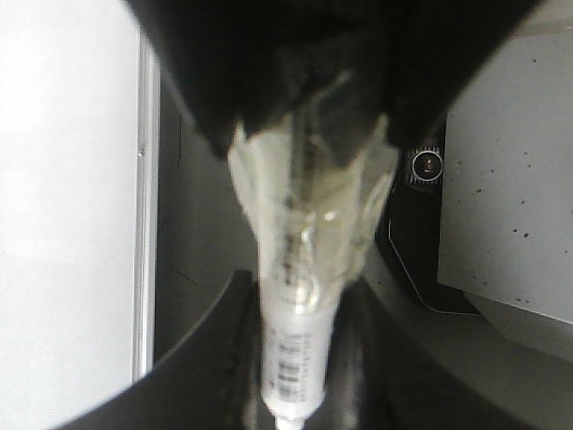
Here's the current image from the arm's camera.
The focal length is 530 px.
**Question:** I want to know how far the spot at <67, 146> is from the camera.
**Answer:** 32.6 cm.

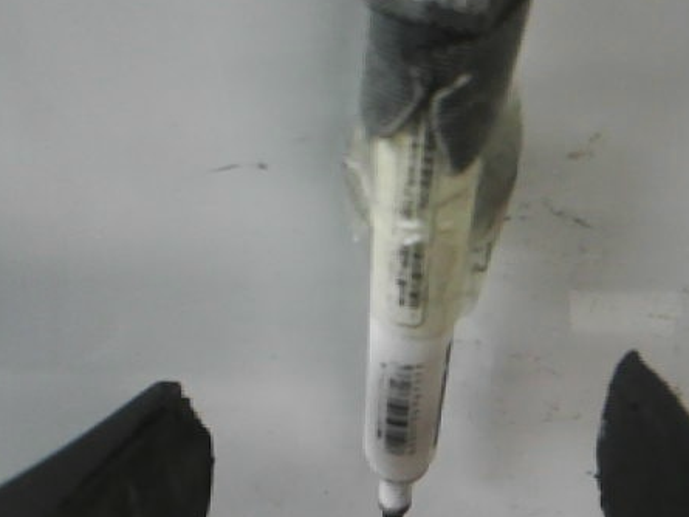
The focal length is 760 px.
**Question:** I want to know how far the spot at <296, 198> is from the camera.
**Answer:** 13.8 cm.

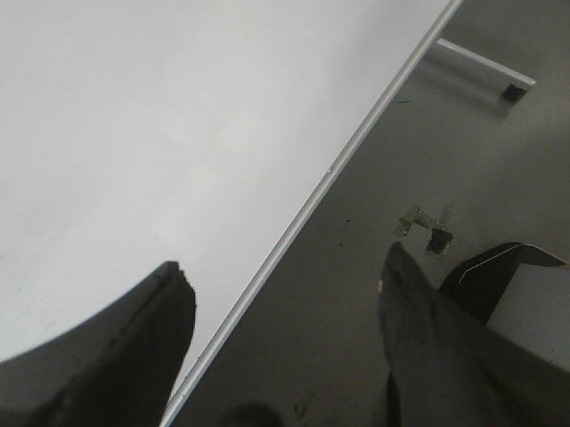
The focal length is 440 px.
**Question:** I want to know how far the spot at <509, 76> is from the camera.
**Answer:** 108.3 cm.

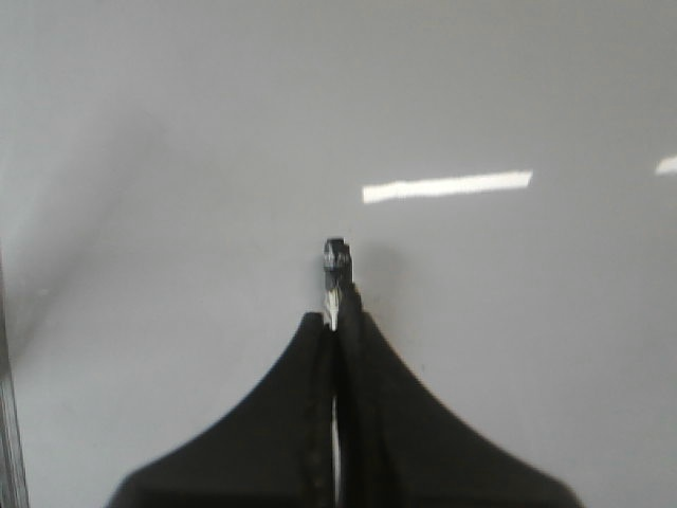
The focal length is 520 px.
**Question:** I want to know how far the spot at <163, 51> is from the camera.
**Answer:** 40.2 cm.

